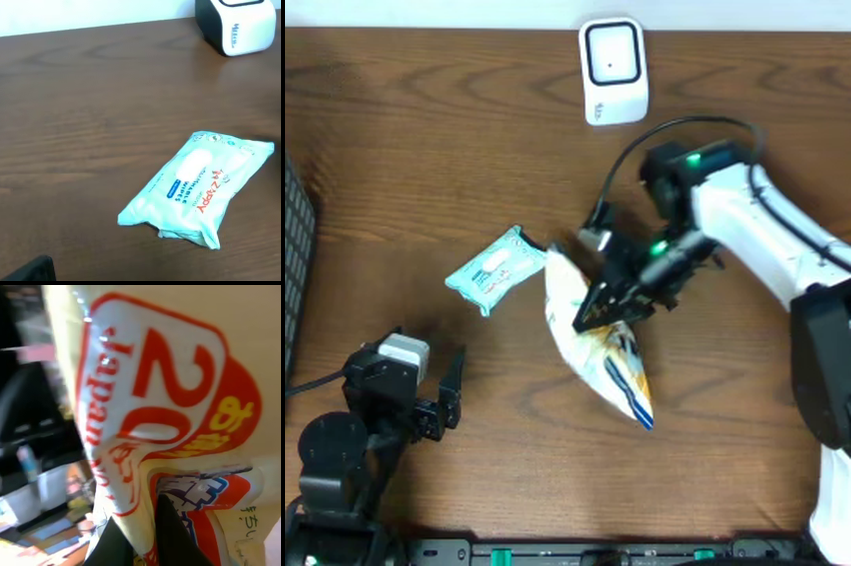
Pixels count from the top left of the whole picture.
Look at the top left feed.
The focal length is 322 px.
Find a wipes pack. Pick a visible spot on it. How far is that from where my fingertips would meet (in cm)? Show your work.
Where the fingertips would meet: at (169, 274), depth: about 9.5 cm
Wipes pack: at (194, 188), depth: about 24.9 cm
Forward = object depth - fingertip depth = 24.9 - 9.5 = 15.4 cm
Right of the fingertips: about 1.8 cm
Down from the fingertips: about -1.3 cm
Straight-line distance = sqrt(forward^2 + right^2 + down^2) = sqrt(15.4^2 + 1.8^2 + (-1.3)^2) = 15.6 cm
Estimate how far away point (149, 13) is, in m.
0.557
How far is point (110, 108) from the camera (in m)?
0.374
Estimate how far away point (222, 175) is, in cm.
25.7
